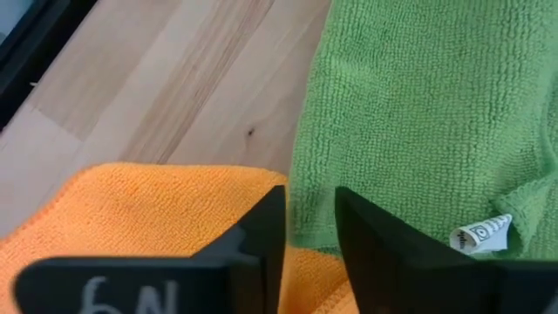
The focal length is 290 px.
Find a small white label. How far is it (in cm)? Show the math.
Position in the image: (477, 238)
Edge pixels: (450, 242), (507, 231)
Span in pixels = √((507 − 450)² + (242 − 231)²) = 58 px
Real span ≈ 2.2 cm
Depth = focal length × real span / span in pixels = 290 × 2.2 / 58 = 11.0 cm
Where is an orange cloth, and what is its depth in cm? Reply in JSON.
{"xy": [131, 209], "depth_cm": 12.8}
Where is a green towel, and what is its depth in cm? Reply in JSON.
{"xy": [429, 130], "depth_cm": 12.5}
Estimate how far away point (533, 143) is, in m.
0.121
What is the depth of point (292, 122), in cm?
14.7
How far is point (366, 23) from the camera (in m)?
0.133
